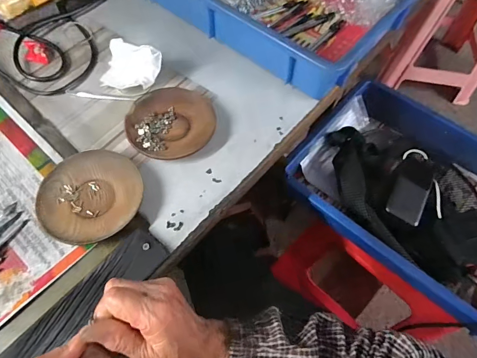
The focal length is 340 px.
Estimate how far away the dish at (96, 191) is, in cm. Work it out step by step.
Edges: (35, 198), (142, 198)
True size ≈ 12.5 cm
Size in the image = 142 - 35 = 107 px
Distance = focal length · true size / size in the image = 340 · 12.5 / 107 = 39.7 cm
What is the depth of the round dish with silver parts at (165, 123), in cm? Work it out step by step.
Edges: (124, 123), (216, 123)
True size ≈ 12.4 cm
Size in the image = 216 - 124 = 92 px
Distance = focal length · true size / size in the image = 340 · 12.4 / 92 = 45.8 cm
